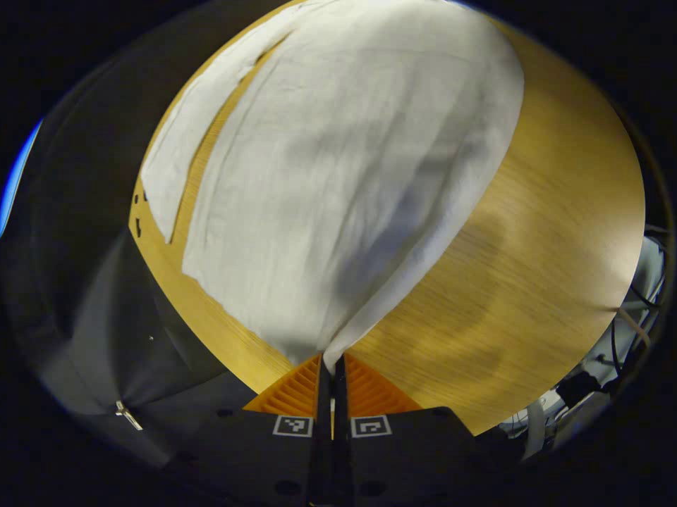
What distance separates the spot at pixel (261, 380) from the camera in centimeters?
18.6 cm
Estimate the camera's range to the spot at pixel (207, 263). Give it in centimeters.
20.1 cm
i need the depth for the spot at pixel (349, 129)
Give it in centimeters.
12.9 cm
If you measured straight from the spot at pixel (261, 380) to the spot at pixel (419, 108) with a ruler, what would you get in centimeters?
29.4 cm
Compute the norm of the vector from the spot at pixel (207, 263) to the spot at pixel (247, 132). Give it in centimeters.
15.2 cm
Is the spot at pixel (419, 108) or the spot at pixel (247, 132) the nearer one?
The spot at pixel (419, 108)
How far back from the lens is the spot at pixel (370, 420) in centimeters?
5.8 cm
